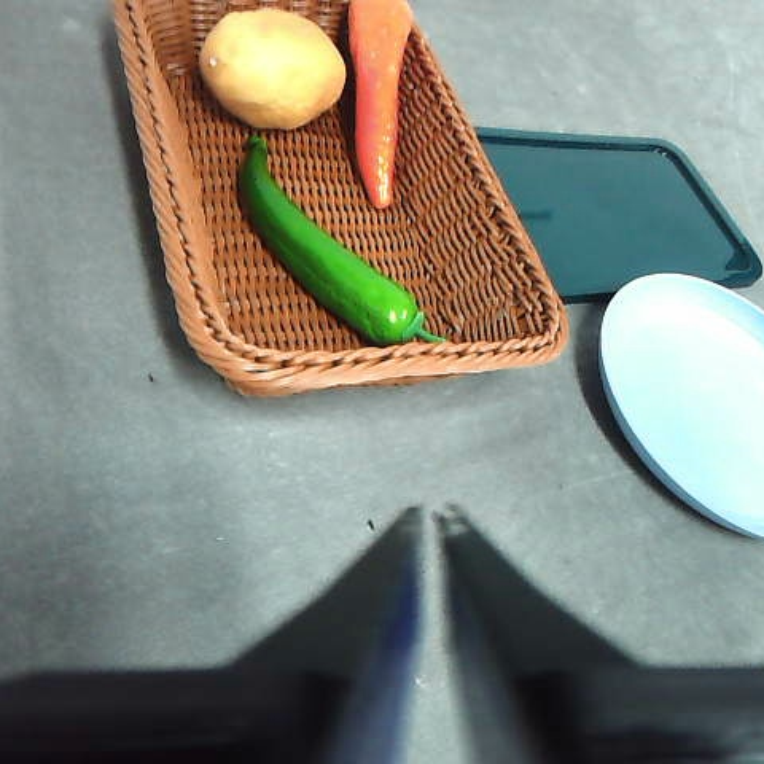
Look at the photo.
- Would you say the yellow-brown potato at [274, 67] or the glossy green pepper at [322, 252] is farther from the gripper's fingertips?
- The yellow-brown potato
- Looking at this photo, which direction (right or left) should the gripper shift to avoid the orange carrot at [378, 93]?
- Right
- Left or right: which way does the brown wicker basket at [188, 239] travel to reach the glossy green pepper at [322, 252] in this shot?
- Right
